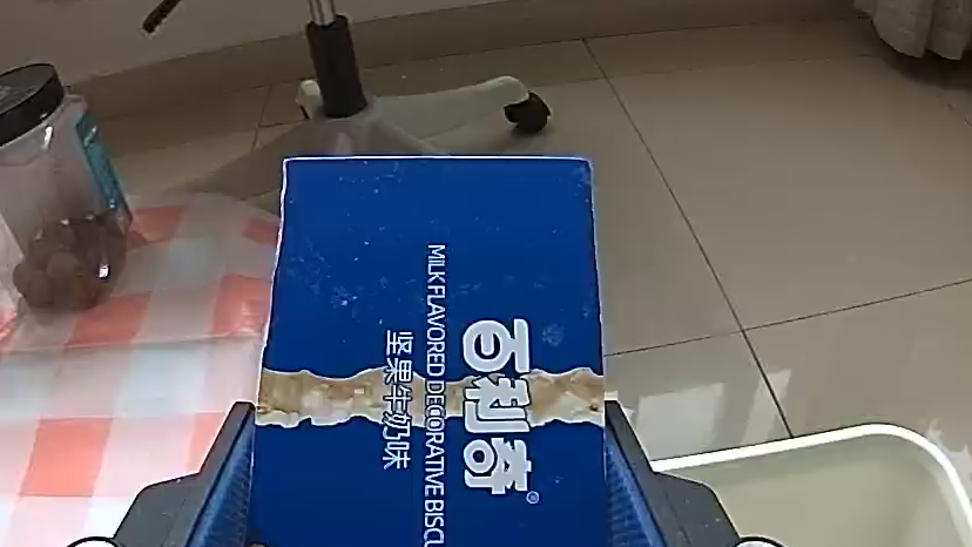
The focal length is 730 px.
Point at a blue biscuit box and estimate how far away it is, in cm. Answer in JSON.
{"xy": [426, 511], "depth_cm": 10.0}
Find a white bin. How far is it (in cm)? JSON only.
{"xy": [876, 505], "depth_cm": 32.3}
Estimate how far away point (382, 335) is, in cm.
11.3
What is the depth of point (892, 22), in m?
1.071
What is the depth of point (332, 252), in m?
0.120
